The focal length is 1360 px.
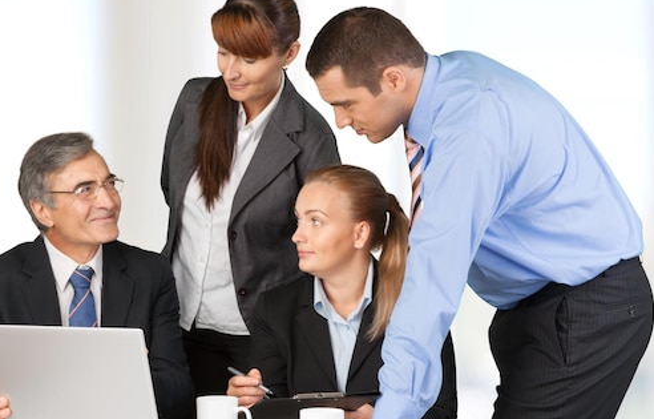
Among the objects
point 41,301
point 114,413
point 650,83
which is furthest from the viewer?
point 650,83

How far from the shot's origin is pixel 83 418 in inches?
96.8

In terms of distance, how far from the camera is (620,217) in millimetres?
2779

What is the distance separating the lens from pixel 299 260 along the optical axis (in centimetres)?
319

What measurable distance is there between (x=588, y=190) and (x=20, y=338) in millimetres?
1143

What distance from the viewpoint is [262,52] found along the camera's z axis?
315 cm

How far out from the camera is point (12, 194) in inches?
209

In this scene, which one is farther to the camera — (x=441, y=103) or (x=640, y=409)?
(x=640, y=409)

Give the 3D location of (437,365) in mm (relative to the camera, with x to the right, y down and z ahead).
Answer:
(196, 275, 2404)

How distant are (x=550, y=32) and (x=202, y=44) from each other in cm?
136

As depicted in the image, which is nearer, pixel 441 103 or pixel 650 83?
pixel 441 103

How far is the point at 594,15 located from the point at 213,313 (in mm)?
2512

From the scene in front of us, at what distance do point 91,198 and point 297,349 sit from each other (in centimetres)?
58

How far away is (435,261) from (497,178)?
0.21 metres

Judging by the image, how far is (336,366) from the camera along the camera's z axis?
9.93 feet

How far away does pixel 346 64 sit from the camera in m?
2.60

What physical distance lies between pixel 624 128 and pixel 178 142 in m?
2.41

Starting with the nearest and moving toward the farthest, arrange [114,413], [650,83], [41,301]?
[114,413], [41,301], [650,83]

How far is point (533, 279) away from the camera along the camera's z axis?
279cm

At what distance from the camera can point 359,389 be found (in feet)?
9.75

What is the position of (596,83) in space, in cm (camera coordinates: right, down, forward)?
(105, -49, 531)

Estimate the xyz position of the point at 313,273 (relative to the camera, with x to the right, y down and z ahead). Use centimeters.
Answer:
(-3, 14, 306)
